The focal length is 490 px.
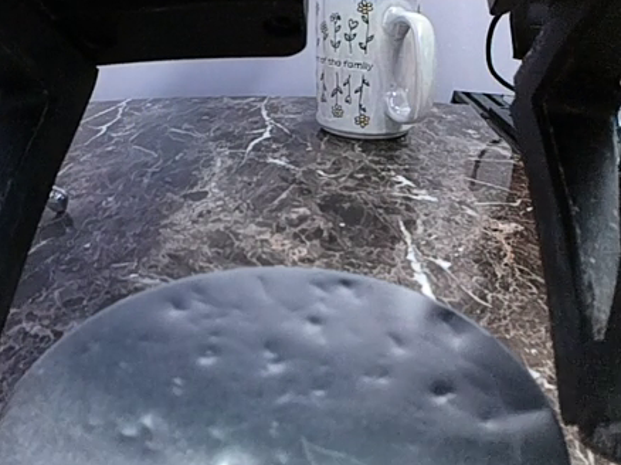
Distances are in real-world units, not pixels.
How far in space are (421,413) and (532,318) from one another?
15.1 centimetres

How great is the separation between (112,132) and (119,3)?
378 mm

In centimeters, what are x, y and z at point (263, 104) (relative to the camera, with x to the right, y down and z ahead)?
(-5.0, -13.7, 50.9)

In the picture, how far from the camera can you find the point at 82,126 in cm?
45.1

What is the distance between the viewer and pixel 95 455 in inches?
2.15

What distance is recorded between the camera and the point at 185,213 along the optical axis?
27.3 cm

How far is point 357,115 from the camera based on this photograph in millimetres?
384

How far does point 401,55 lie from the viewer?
1.166ft

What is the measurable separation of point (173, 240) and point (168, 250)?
11 millimetres

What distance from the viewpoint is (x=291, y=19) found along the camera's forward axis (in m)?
0.09

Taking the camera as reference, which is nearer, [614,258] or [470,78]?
[614,258]

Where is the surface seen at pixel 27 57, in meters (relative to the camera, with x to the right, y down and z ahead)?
(-0.050, -0.032, 0.074)

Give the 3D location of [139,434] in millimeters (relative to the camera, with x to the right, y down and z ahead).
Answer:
(-23, 27, 59)

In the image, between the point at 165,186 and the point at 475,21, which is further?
the point at 475,21

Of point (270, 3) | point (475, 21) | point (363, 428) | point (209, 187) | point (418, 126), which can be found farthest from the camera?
point (475, 21)

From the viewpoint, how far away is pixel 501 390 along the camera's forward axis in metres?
0.07

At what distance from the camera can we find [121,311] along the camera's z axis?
0.08 meters

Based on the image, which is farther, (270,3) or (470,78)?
(470,78)

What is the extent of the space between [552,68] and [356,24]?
12.06 inches

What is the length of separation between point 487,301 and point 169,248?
0.15m

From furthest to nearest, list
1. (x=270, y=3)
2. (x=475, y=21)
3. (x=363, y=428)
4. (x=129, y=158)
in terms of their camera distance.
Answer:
(x=475, y=21) → (x=129, y=158) → (x=270, y=3) → (x=363, y=428)

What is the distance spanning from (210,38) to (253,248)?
153 mm

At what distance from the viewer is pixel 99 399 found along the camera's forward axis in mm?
63
